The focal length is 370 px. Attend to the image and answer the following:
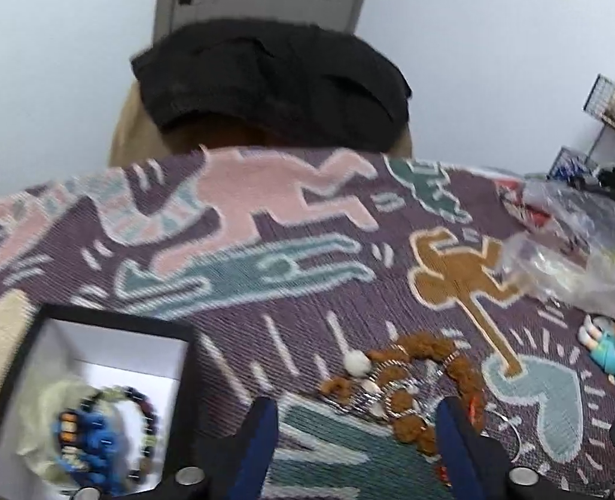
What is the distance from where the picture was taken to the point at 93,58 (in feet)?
3.803

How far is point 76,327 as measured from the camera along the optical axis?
189 mm

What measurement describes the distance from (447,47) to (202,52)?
924 millimetres

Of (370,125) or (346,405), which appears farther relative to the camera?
(370,125)

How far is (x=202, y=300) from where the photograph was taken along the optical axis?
10.79 inches

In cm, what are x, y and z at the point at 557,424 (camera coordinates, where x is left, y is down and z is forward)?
(-20.1, 13.6, 22.2)

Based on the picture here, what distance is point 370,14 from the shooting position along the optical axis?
1406 mm

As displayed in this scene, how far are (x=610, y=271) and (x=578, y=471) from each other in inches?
8.66

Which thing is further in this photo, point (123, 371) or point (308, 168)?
point (308, 168)

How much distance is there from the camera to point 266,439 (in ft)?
0.314

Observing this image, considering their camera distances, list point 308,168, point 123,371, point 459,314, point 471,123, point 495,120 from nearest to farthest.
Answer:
1. point 123,371
2. point 459,314
3. point 308,168
4. point 495,120
5. point 471,123

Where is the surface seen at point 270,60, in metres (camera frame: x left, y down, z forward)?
(0.068, -0.312, 0.548)

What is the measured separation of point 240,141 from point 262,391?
468 millimetres

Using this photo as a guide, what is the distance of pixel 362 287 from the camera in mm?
311

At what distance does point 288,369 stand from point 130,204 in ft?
0.792

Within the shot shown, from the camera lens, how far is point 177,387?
153 millimetres

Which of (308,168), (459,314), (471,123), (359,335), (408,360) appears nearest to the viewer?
(408,360)

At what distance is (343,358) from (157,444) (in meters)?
0.136

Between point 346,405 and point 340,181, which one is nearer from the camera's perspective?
point 346,405

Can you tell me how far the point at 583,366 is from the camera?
27.7 centimetres

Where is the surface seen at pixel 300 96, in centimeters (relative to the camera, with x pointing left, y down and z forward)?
(1.8, -25.6, 57.5)

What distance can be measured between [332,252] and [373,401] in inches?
6.20

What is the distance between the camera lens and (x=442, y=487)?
182 millimetres
